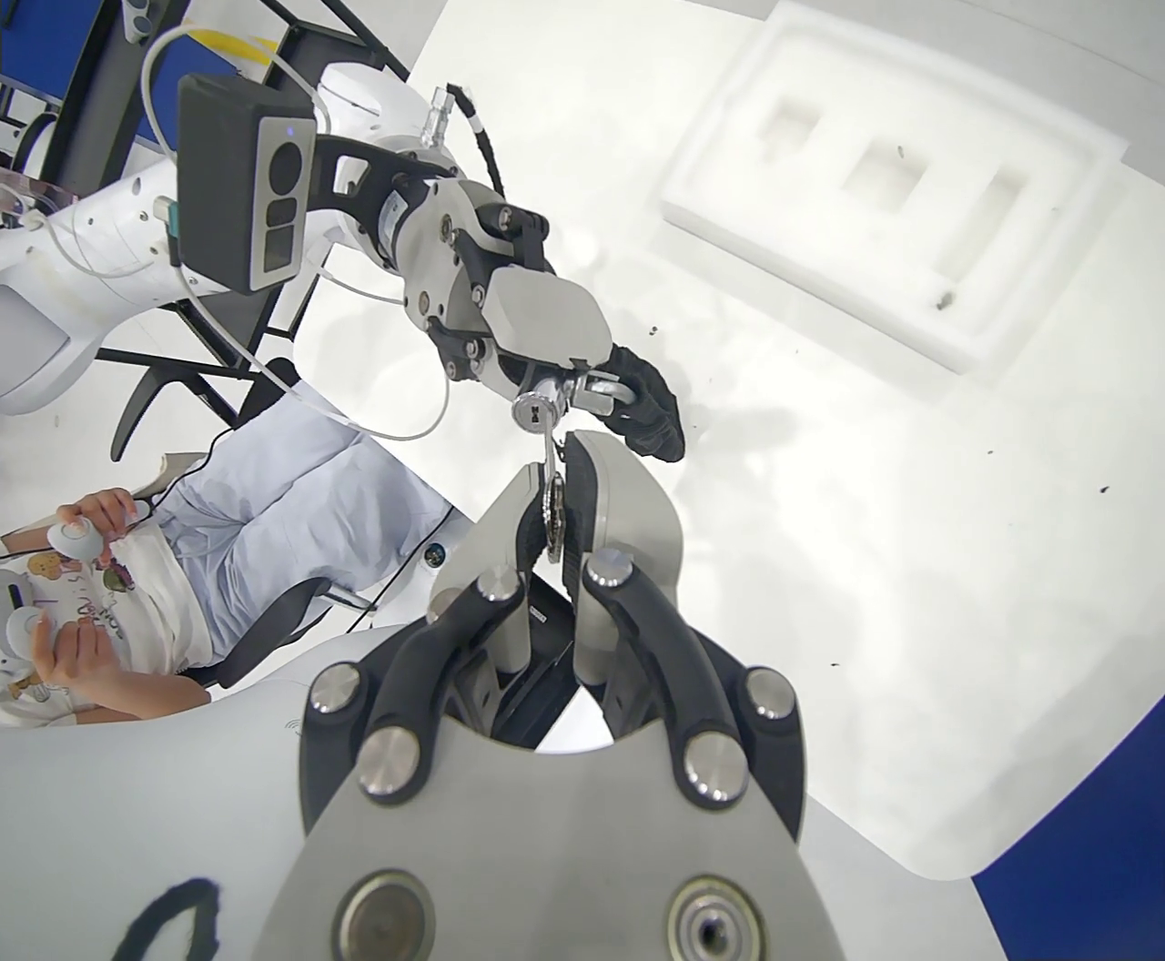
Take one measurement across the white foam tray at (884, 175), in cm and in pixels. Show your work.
Actual size ≈ 21.8 cm
Edge pixels: (828, 300), (954, 59)
Size in pixels = √((954 − 828)² + (300 − 59)²) = 272 px
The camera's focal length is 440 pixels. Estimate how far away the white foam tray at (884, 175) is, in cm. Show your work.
Distance = focal length × actual size ÷ size in pixels = 440 × 21.8 ÷ 272 = 35.3 cm
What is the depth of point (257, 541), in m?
0.696
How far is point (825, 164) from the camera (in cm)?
35.1
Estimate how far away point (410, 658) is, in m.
0.069
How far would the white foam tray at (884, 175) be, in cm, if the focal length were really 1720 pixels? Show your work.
Distance = focal length × actual size ÷ size in pixels = 1720 × 21.8 ÷ 272 = 137.9 cm
